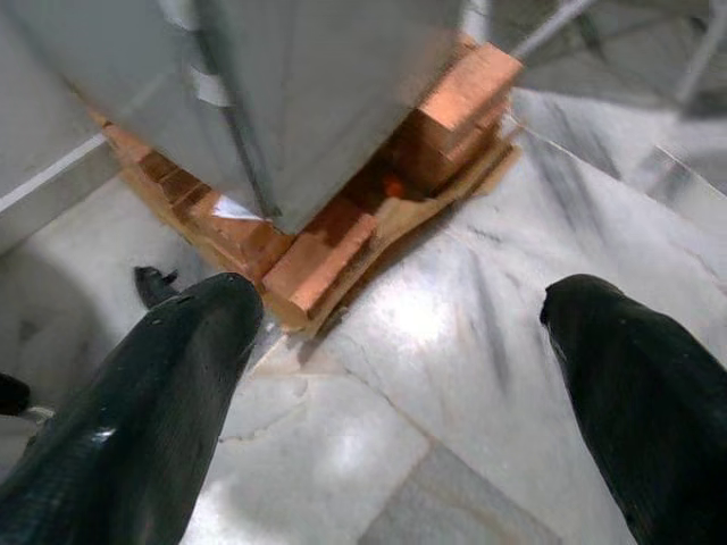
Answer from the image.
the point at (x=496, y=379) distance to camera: 739 mm.
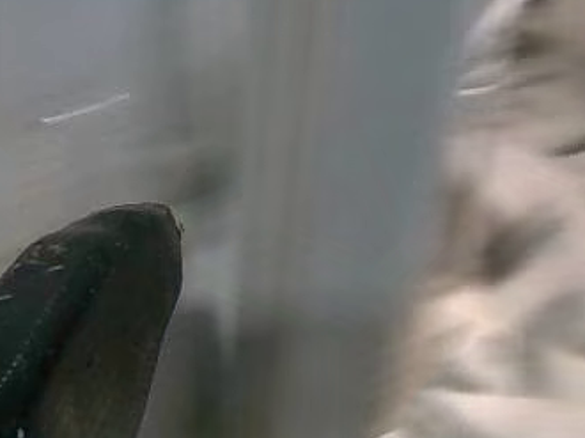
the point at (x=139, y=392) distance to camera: 93 mm.
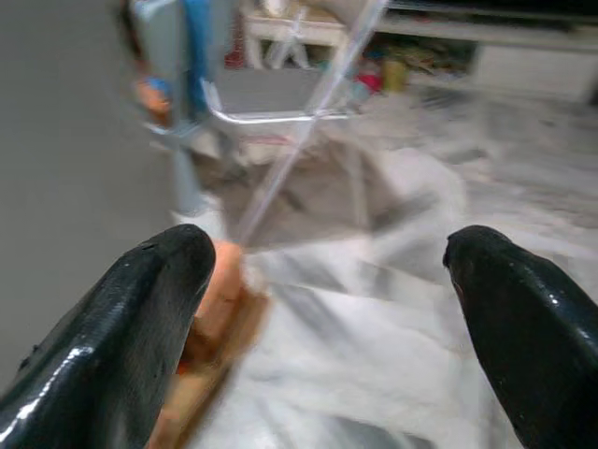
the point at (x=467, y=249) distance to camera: 91 mm.
